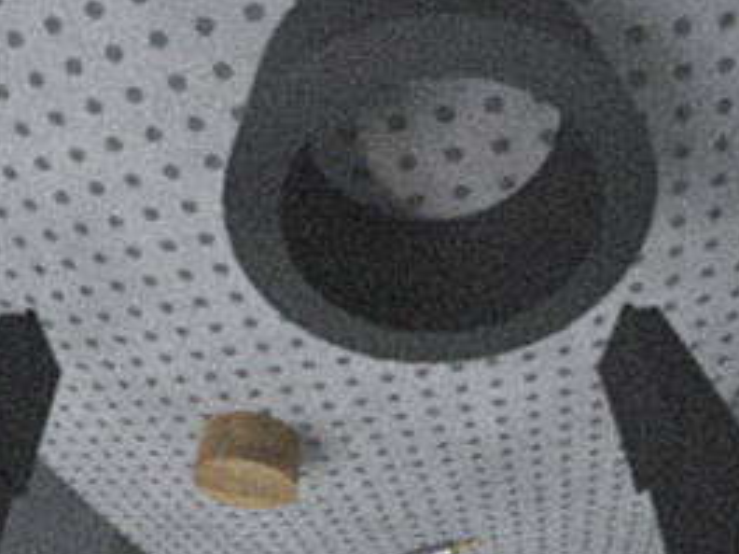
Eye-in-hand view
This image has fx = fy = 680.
For this image, determine the depth of the spot at pixel <580, 328>.
Options: 25 centimetres | 41 centimetres
25 centimetres
Along the viewing direction, how far away is the cylinder at <247, 460>?
Options: 17 centimetres | 28 centimetres | 45 centimetres
28 centimetres
Depth reading at the plug at <432, 552>?
Options: 38 centimetres | 27 centimetres
38 centimetres
The spot at pixel <258, 373> or the spot at pixel <194, 18>: which one is nearer the camera?
Options: the spot at pixel <258, 373> | the spot at pixel <194, 18>
the spot at pixel <194, 18>
